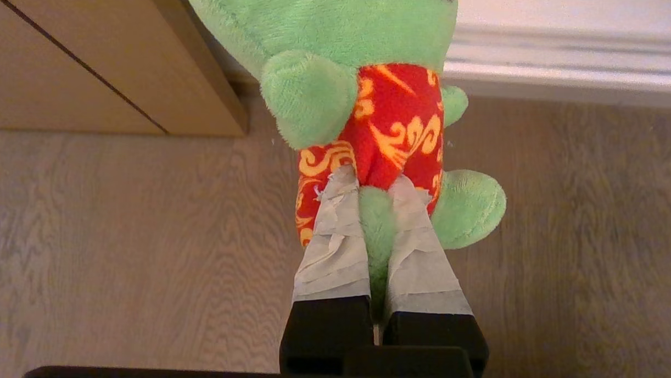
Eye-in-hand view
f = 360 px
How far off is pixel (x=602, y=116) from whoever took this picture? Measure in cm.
Approximately 75.1cm

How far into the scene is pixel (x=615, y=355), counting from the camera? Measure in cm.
Approximately 64.1cm

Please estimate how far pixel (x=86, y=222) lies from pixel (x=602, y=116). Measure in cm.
Approximately 108.5cm

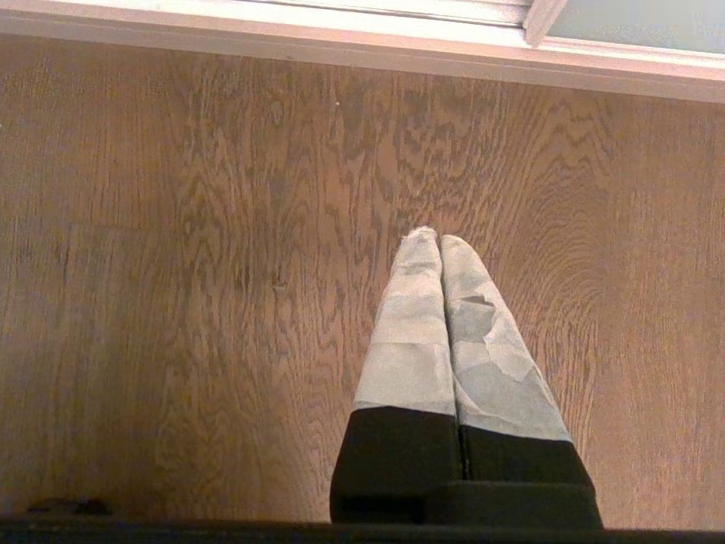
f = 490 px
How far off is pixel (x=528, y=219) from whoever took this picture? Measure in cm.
Approximately 60.5cm

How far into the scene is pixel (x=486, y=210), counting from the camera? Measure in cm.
Approximately 60.6cm

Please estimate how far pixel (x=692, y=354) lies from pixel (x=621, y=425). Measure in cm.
Approximately 13.2cm

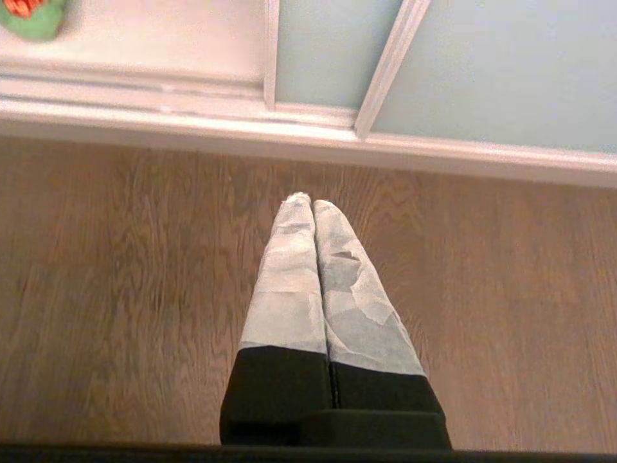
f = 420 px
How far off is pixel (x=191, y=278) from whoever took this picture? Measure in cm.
Approximately 67.9cm

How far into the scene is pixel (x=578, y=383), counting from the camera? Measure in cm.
Approximately 72.5cm

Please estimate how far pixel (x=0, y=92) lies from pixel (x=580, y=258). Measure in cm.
Approximately 106.9cm

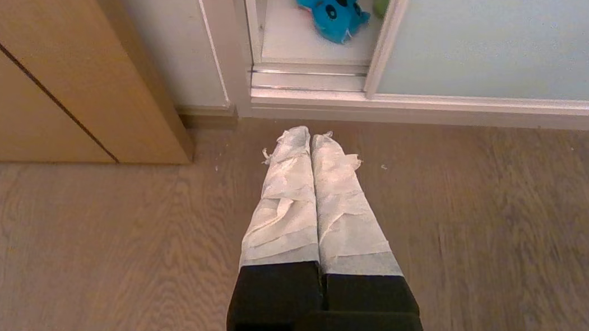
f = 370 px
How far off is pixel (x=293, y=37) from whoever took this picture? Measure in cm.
Approximately 84.3cm

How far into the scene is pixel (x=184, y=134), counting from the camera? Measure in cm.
Approximately 71.7cm

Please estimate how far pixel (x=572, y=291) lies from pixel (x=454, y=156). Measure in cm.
Approximately 32.5cm

